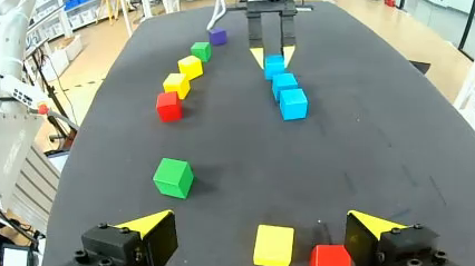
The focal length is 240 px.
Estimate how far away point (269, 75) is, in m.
0.370
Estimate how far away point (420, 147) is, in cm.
28.6
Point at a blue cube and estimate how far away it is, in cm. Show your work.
Position in the image: (292, 100)
Edge pixels: (293, 89), (293, 119)
Apparent size = 119 − 89 = 30 px
Actual size ≈ 4.0 cm
Distance from the camera = focal length × actual size / apparent size = 240 × 4.0 / 30 = 32.0 cm
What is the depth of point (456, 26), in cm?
253.1
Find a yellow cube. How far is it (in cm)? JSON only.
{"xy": [275, 240], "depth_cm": 17.7}
